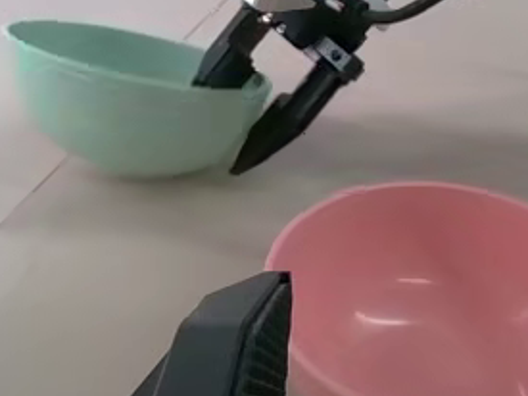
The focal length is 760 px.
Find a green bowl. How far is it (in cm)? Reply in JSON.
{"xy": [106, 91], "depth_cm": 35.7}
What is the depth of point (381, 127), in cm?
48.3
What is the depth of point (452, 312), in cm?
34.1
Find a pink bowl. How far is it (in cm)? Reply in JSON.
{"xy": [434, 350], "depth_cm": 32.4}
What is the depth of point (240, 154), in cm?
41.4
